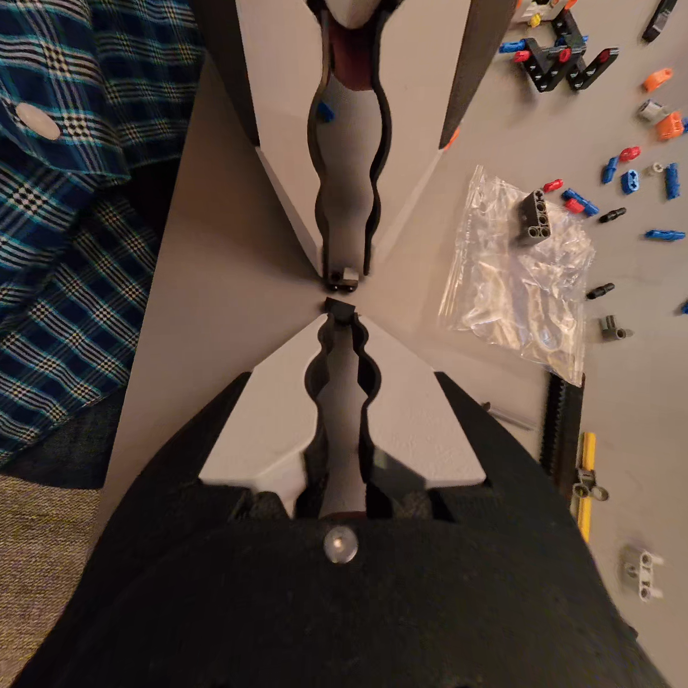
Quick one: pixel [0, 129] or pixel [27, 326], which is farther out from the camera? pixel [27, 326]
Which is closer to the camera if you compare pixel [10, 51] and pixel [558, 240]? pixel [10, 51]
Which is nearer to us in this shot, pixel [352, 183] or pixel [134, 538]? pixel [134, 538]
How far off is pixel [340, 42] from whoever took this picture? 4.4 inches
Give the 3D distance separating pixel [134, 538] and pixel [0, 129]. 4.9 inches
